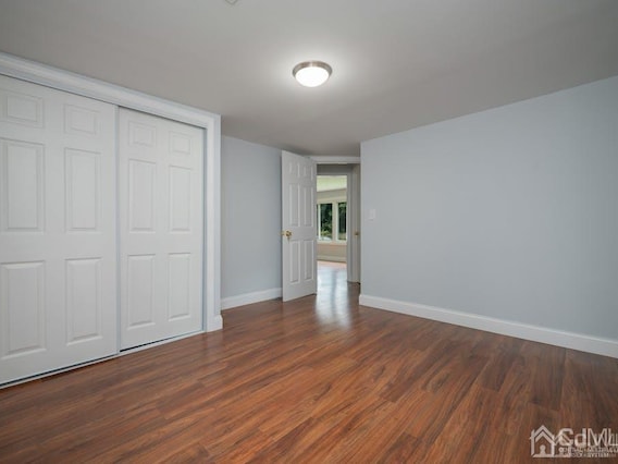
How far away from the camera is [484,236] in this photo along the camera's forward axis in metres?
3.20

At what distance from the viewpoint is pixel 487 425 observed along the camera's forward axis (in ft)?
5.42

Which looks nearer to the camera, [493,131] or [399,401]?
[399,401]

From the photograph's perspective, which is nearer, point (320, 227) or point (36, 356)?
point (36, 356)

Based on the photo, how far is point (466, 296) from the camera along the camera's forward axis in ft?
10.9

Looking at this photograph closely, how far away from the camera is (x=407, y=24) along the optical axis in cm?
180

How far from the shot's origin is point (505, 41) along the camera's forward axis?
2.00 m

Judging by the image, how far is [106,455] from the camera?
1346mm

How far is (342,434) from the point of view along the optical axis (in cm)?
155

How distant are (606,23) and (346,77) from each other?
160 cm

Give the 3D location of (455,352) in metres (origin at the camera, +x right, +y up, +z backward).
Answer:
(1.28, -1.06, -2.61)

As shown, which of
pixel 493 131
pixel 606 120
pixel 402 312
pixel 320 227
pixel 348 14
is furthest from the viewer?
pixel 320 227

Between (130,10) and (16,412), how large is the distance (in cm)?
247

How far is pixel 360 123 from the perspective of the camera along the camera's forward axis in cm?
349

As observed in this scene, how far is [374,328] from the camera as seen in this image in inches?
126

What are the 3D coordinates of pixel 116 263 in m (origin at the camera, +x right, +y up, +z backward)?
(-1.68, -0.27, -2.44)

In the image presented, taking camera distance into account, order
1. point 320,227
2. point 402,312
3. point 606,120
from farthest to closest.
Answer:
point 320,227 → point 402,312 → point 606,120

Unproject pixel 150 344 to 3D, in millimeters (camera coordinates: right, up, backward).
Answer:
(-1502, -1064, -2664)

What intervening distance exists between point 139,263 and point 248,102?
1870 mm

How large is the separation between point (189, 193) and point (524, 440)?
122 inches

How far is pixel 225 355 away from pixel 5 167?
2146 mm

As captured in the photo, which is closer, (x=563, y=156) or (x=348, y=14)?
(x=348, y=14)

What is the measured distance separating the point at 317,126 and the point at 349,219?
2.96 m
